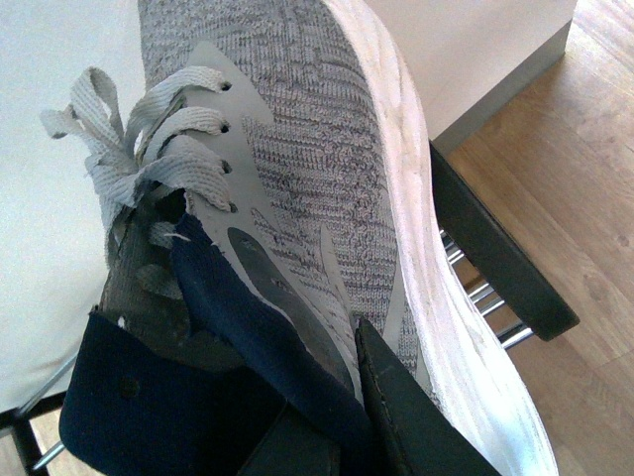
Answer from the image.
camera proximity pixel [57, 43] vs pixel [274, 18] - pixel [274, 18]
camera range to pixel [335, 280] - 0.101 metres
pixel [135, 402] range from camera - 0.080 metres
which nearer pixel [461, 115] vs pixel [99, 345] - pixel [99, 345]
